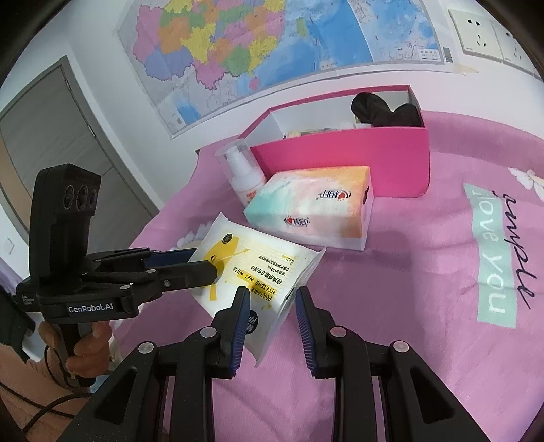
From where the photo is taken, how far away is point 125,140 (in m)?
1.006

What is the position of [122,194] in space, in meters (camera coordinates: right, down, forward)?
(-1.058, -0.302, 1.181)

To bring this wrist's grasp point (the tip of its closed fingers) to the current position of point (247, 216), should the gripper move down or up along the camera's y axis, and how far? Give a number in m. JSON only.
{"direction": "up", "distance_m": 0.059}

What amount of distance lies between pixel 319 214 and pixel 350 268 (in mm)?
58

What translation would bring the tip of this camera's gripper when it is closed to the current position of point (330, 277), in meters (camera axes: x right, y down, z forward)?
(0.053, 0.001, 0.056)

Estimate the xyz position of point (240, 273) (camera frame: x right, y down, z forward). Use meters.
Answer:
(-0.019, 0.022, 0.123)

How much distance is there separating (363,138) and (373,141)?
10 millimetres

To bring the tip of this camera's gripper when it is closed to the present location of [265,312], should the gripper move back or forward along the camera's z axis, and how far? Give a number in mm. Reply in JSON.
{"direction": "back", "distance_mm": 26}

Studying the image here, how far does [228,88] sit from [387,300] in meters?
0.559

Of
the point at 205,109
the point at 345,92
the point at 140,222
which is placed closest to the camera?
the point at 345,92

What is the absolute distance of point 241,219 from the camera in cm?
31.1

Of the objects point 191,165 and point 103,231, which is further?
point 103,231

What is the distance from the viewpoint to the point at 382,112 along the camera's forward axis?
189 mm

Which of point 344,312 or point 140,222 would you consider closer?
point 344,312

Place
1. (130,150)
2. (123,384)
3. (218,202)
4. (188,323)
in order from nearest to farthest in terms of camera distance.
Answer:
(123,384) < (188,323) < (218,202) < (130,150)

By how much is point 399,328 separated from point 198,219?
1.180 feet

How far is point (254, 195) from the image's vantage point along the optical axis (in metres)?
0.238

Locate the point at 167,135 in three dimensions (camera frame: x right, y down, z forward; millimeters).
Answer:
(-454, -438, 742)

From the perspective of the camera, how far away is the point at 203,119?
0.566 m

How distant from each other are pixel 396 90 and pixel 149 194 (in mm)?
1585

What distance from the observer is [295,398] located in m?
0.123

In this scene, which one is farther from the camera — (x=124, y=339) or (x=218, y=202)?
(x=218, y=202)

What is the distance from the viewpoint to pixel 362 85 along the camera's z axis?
0.922 feet

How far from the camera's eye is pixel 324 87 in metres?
0.325

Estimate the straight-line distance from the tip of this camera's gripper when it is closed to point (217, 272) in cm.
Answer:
4.0

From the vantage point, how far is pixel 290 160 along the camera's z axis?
0.819ft

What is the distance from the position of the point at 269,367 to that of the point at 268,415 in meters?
0.044
